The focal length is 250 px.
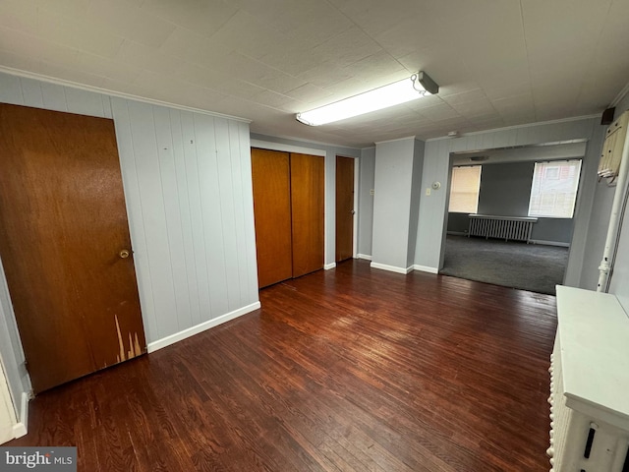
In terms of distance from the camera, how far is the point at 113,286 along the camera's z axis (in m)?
2.08

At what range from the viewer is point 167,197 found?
2311 mm

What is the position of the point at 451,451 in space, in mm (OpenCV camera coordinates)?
(789, 1242, 1417)

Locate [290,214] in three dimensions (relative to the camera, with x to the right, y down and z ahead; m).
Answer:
(-0.40, -0.35, 4.04)

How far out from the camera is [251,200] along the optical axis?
298 centimetres

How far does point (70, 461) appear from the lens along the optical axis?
1.38 metres

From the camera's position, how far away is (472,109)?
8.30ft

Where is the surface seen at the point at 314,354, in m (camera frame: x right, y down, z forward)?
(0.00, 1.10, 2.29)

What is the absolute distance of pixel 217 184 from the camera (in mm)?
2645

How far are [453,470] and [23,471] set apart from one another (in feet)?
7.64

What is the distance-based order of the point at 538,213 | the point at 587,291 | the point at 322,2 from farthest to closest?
1. the point at 538,213
2. the point at 587,291
3. the point at 322,2

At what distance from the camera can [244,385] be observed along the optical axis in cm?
193

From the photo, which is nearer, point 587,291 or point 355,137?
point 587,291

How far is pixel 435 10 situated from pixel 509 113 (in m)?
2.30

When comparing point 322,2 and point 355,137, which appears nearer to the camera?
point 322,2

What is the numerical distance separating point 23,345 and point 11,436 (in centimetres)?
56

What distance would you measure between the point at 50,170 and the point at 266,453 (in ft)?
7.78

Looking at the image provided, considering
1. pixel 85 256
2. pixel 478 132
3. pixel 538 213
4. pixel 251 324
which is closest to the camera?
pixel 85 256

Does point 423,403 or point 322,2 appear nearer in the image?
point 322,2

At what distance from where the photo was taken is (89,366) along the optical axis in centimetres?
204

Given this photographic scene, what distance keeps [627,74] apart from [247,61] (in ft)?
8.74

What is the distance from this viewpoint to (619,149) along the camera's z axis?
193 cm

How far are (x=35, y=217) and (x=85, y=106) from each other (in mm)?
882
